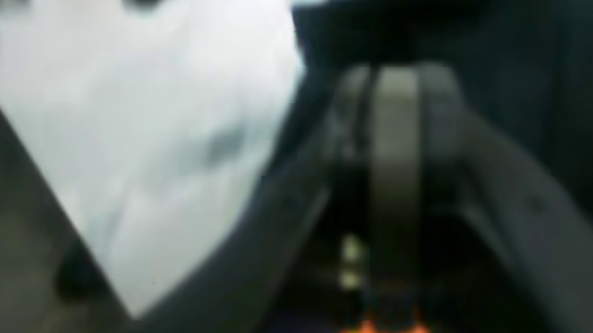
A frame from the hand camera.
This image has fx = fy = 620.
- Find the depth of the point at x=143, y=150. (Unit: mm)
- 386 millimetres
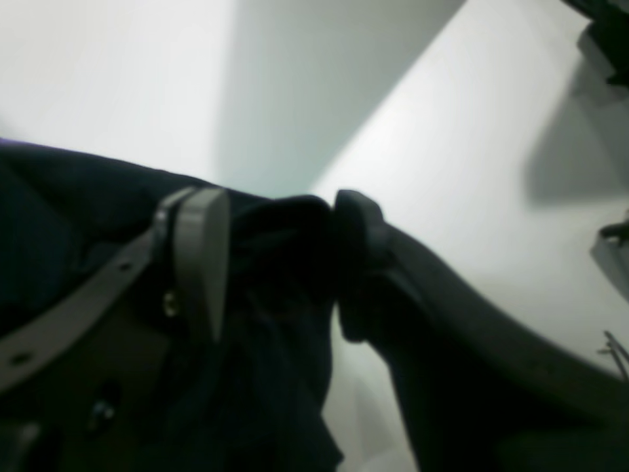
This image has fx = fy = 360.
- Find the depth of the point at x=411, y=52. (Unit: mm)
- 253 millimetres
